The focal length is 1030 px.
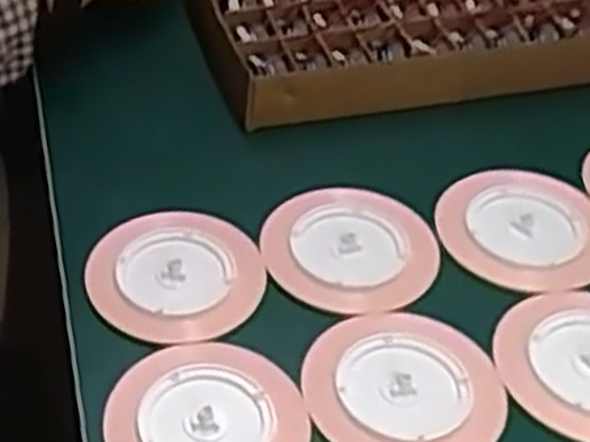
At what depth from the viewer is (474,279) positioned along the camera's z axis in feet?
2.006

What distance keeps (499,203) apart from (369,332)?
13.5 centimetres

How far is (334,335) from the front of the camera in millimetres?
568

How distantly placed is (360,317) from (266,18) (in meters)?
0.254

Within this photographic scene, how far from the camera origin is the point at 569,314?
594 millimetres

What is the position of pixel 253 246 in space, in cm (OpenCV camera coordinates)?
(-2.5, 1.5, 60.7)

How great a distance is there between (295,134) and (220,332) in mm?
189

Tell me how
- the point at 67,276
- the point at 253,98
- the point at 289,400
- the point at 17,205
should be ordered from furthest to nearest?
the point at 17,205 > the point at 253,98 > the point at 67,276 > the point at 289,400

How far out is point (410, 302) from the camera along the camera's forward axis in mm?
595

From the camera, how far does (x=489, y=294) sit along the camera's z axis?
1.976ft

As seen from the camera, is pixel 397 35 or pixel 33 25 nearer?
pixel 33 25

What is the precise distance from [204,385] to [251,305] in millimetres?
65

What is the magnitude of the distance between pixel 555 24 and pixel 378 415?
0.346 m

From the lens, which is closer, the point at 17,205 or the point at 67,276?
the point at 67,276

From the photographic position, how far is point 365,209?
63.9 cm

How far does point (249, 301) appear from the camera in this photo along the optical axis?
0.584m

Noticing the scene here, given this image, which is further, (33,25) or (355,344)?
(33,25)

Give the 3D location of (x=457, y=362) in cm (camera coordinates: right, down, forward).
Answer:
(8.4, 7.5, 55.8)

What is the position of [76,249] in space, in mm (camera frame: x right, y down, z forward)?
(-129, 17, 599)

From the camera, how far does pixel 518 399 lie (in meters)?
0.545

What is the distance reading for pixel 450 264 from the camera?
24.39 inches

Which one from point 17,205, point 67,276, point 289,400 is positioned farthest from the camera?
point 17,205

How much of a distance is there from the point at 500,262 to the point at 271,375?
0.546 ft
